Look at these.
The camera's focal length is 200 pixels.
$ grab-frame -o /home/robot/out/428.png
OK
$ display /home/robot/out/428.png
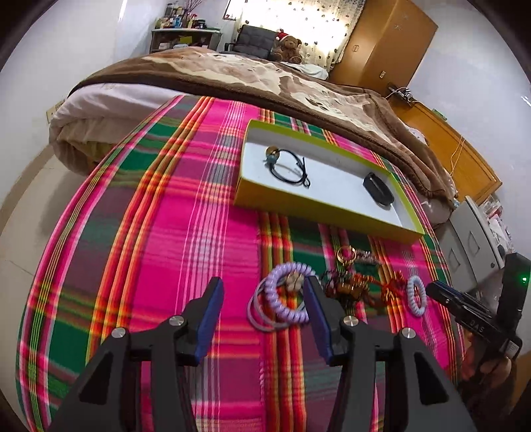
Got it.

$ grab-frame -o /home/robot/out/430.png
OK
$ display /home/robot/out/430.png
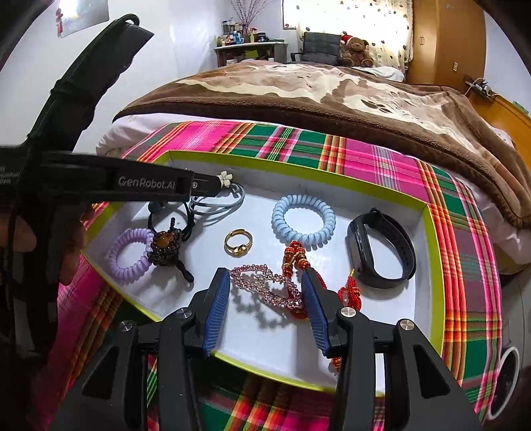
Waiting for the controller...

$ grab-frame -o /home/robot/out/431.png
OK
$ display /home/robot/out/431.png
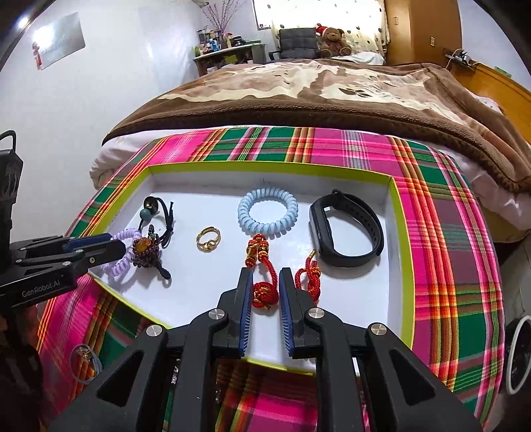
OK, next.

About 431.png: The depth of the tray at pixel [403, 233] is 0.115 m.
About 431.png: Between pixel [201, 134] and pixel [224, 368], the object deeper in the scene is pixel [201, 134].
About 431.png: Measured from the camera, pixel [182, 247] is 0.170 m away.
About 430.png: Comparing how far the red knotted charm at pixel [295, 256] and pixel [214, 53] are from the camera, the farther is pixel [214, 53].
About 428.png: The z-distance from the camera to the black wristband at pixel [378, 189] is 0.285 m.
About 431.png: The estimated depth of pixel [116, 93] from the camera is 1.005 m.
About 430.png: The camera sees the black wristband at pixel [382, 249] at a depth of 0.146 m.
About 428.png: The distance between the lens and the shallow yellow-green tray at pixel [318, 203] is 0.190 m.
